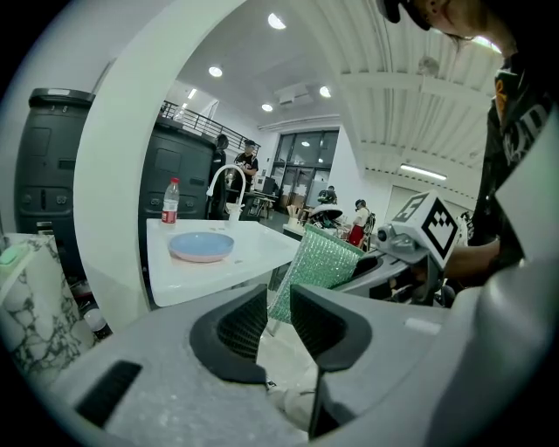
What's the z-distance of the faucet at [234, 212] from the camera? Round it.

around 0.74m

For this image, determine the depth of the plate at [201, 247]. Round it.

around 0.50m

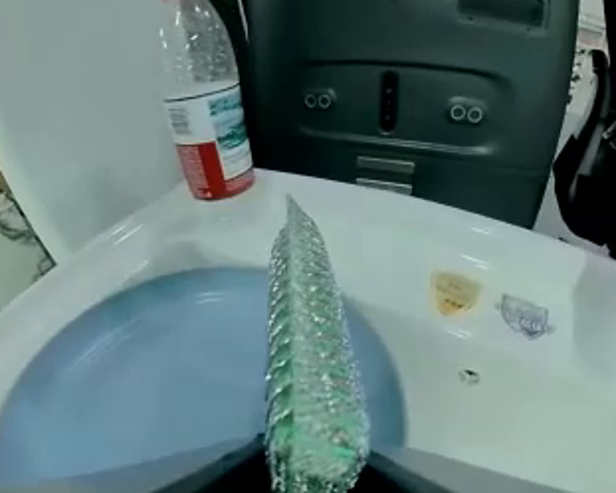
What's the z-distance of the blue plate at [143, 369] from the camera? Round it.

around 0.19m

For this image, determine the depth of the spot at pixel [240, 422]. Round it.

around 0.16m

